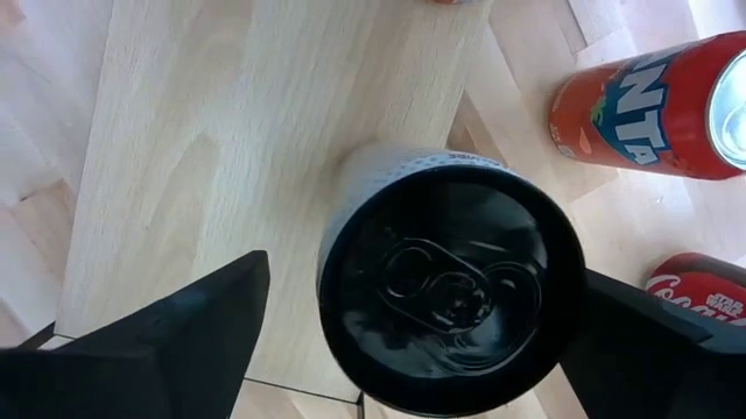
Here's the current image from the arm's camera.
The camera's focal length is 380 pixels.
To aim at the red can at [648, 112], where should the TCP go, across and up or down, in cm?
Answer: right 11.8 cm / up 3.6 cm
Report the depth value at the red can at [648, 112]. Use cm.
Answer: approx. 17.4 cm
